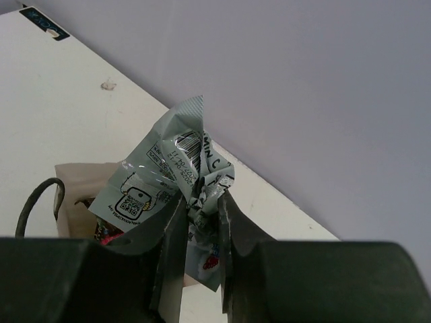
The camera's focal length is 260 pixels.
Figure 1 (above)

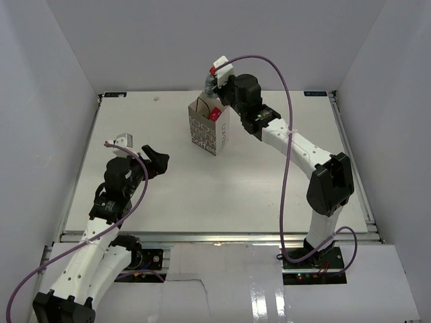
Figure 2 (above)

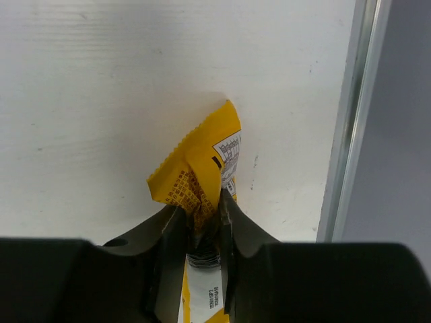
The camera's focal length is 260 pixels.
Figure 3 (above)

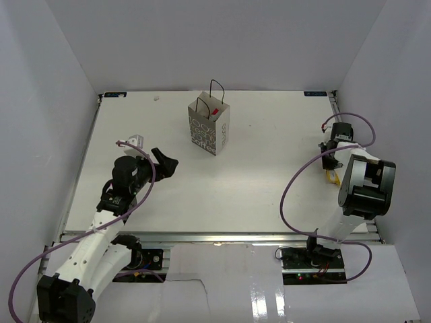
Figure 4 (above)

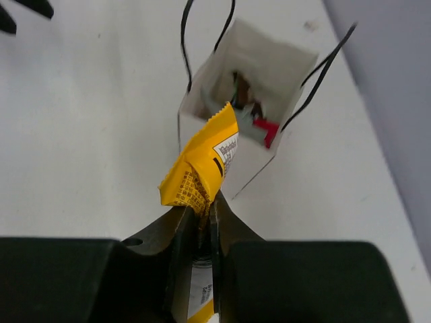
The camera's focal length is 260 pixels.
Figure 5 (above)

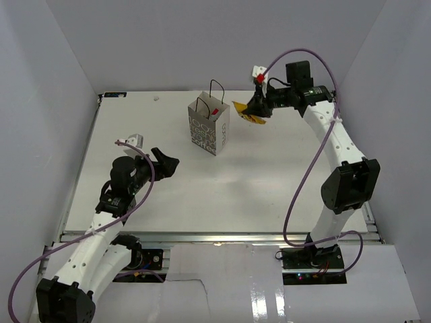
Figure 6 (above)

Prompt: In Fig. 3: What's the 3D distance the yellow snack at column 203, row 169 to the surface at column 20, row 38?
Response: Approximately 91 mm.

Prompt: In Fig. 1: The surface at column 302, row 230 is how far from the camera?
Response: Approximately 528 mm.

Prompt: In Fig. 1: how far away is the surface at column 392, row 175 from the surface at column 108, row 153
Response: Approximately 471 mm.

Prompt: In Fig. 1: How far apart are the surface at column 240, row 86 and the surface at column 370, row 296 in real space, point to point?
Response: Approximately 448 mm.

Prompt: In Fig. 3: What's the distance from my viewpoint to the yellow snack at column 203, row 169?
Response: Approximately 125 mm.

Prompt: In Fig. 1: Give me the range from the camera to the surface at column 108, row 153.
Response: Approximately 468 mm.

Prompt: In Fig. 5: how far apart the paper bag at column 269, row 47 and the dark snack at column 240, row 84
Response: Approximately 67 mm.

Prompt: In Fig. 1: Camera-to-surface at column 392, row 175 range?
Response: Approximately 405 mm.

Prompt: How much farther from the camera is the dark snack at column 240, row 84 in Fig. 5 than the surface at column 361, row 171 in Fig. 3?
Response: 146 mm.

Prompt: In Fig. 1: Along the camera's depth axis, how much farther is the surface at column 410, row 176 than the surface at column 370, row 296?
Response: Approximately 360 mm.

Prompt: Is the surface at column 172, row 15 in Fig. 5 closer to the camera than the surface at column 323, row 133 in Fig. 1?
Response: Nope.

